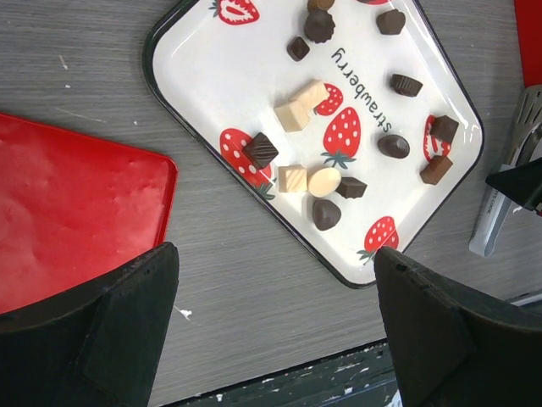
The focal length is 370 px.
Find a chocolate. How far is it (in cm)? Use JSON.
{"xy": [324, 211], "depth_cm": 37.9}
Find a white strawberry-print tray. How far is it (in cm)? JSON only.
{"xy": [222, 72], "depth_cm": 32.7}
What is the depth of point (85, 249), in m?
0.314
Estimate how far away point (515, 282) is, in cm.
58.3
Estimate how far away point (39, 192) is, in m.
0.291
